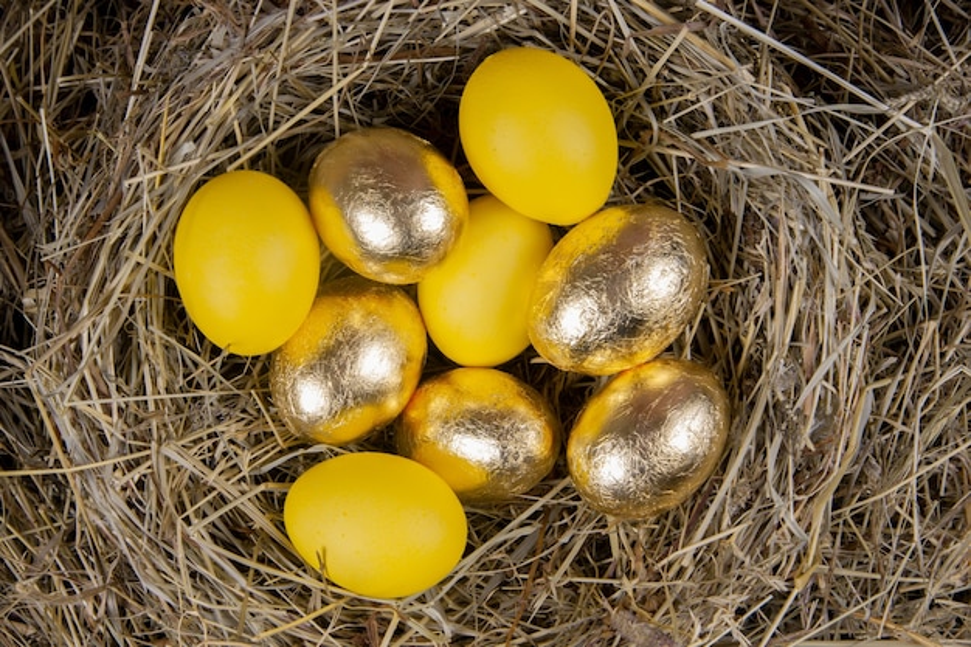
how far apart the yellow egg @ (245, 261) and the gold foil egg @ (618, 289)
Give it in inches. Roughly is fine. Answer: 4 in
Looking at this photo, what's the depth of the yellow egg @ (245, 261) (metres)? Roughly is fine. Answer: 0.45 m
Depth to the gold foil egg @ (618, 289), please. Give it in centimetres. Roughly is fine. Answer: 46 cm
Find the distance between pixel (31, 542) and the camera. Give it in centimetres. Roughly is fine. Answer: 50 cm
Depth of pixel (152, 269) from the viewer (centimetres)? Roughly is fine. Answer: 47 cm
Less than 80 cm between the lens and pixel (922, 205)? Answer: yes
